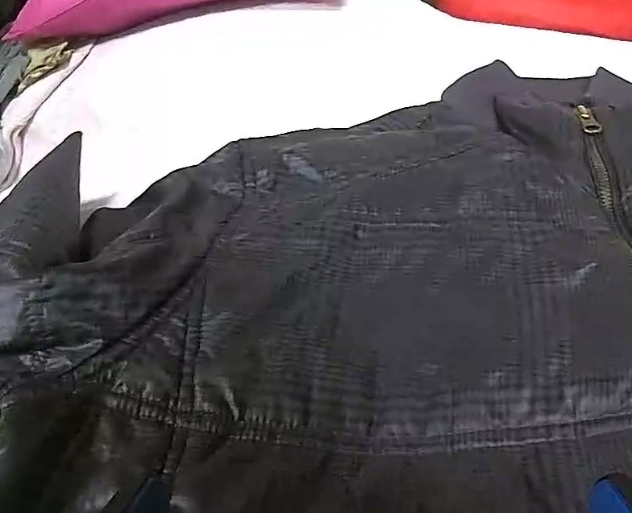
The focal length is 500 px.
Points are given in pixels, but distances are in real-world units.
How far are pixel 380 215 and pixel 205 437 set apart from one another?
123 millimetres

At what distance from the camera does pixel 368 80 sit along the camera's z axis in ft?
1.392

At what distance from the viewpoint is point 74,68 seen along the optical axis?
1.630ft

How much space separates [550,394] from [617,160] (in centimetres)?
16.0

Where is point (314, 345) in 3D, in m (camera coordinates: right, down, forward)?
(-0.001, 0.032, 0.175)

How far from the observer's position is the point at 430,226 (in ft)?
0.693

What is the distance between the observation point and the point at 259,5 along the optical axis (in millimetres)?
455

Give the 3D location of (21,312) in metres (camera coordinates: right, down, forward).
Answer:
(-0.116, 0.017, 0.168)

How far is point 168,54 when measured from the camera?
0.465 meters

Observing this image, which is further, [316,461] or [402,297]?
[402,297]

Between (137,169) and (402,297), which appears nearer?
(402,297)

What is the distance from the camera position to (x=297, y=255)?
0.693ft

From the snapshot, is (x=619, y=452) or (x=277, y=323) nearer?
(x=619, y=452)

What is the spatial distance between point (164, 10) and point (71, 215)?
13.75 inches

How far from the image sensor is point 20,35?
0.453 metres

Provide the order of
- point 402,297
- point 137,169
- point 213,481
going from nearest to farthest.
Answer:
point 213,481
point 402,297
point 137,169

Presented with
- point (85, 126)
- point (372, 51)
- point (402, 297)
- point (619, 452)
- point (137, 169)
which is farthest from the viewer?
point (85, 126)

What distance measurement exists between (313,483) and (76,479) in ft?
0.264

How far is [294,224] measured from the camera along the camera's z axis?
0.743 ft

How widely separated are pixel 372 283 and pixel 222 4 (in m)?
0.410

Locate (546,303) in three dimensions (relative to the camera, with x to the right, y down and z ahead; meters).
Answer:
(0.084, 0.015, 0.166)

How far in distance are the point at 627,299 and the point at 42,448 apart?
21.7 cm

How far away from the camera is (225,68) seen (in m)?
0.449
